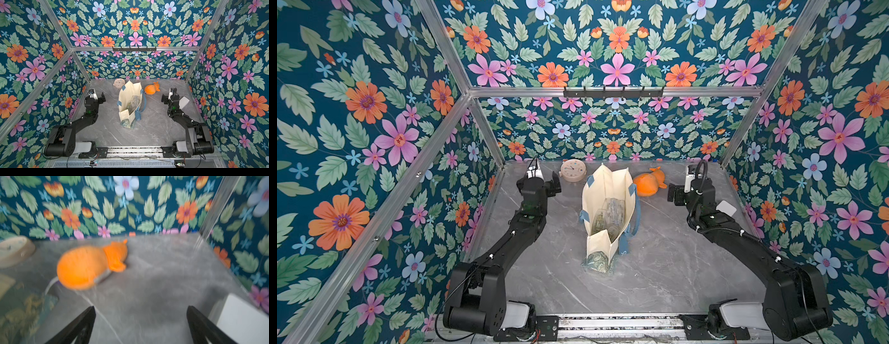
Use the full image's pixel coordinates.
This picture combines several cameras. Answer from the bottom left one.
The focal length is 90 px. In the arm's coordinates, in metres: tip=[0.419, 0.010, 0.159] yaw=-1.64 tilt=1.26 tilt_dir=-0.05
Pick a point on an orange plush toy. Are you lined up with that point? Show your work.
Orange plush toy: at (87, 266)
Going straight down, the gripper lands at: (140, 336)
Gap right in the picture ~ -0.110 m
Gap up in the picture ~ 0.098 m
Picture right, in the arm's axes = (cos(yaw), sin(yaw)) = (cos(-1.64), sin(-1.64)) = (-0.069, -0.998)
Picture up, in the arm's axes = (-sin(yaw), cos(yaw)) = (0.998, -0.069)
Move = gap right * picture right + gap up * picture up = -0.110 * (-0.069, -0.998) + 0.098 * (0.998, -0.069) = (0.105, 0.103) m
Goal = tip + move = (0.419, 0.010) + (0.105, 0.103) = (0.524, 0.113) m
Length of the move = sqrt(0.105**2 + 0.103**2) = 0.147 m
Lined up (within 0.02 m)? 0.147 >= 0.02, so no
